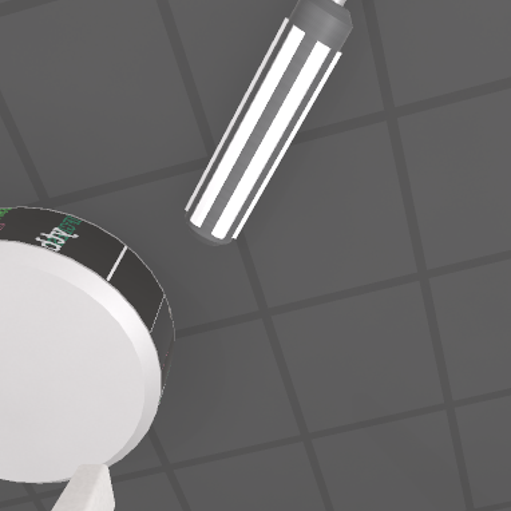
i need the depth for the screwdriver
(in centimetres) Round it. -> roughly 19 centimeters
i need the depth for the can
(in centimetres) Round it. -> roughly 20 centimeters
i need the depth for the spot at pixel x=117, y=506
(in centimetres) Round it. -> roughly 27 centimeters
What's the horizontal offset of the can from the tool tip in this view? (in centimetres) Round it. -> left: 8 centimeters
